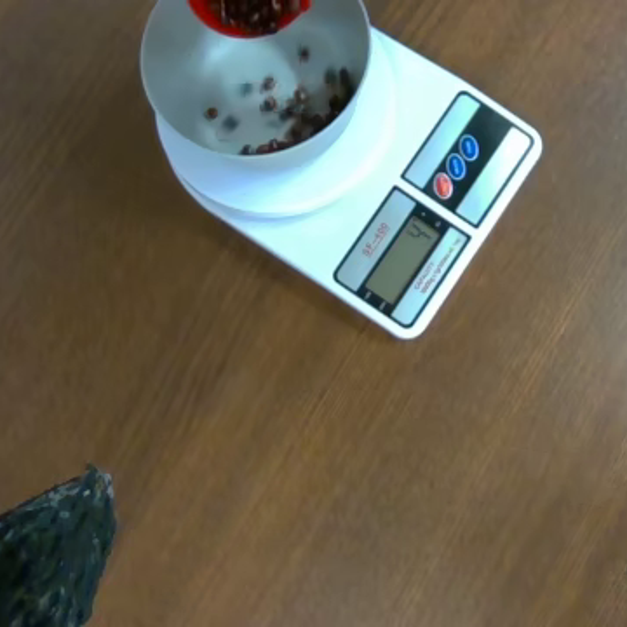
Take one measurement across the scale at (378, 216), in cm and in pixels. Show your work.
True size ≈ 15.3 cm
Opposite edges: (271, 254), (408, 49)
Size in pixels = √((408 − 271)² + (254 − 49)²) = 247 px
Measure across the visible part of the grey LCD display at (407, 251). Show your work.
True size ≈ 5.0 cm
Opposite edges: (379, 295), (426, 225)
Size in pixels = √((426 − 379)² + (295 − 225)²) = 84 px
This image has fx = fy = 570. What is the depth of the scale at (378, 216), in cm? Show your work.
Depth = focal length × true size ÷ size in pixels = 570 × 15.3 ÷ 247 = 35.3 cm
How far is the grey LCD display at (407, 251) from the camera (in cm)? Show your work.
Depth = focal length × true size ÷ size in pixels = 570 × 5.0 ÷ 84 = 33.9 cm
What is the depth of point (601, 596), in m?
0.318
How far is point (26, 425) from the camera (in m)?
0.349
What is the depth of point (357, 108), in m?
0.325
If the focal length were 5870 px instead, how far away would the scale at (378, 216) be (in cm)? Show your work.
Depth = focal length × true size ÷ size in pixels = 5870 × 15.3 ÷ 247 = 363.6 cm
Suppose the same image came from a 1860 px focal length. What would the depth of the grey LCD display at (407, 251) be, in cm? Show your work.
Depth = focal length × true size ÷ size in pixels = 1860 × 5.0 ÷ 84 = 110.7 cm
